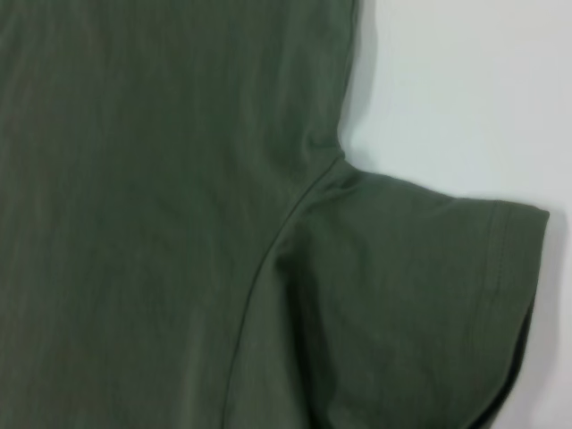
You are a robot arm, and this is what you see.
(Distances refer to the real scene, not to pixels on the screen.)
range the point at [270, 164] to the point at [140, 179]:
7.5 centimetres
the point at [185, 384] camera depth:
24.0 centimetres
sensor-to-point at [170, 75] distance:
30.7 centimetres
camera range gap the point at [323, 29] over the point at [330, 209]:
3.8 centimetres
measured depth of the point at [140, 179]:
28.8 centimetres
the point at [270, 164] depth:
26.1 centimetres
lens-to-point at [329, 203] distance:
24.3 centimetres
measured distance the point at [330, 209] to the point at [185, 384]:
10.1 centimetres
